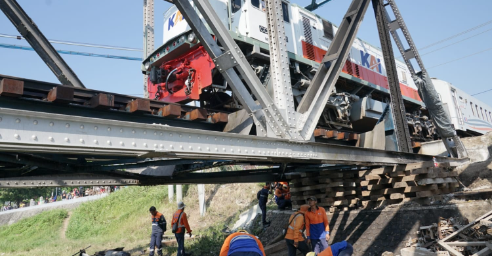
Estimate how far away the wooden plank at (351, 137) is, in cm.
772.9
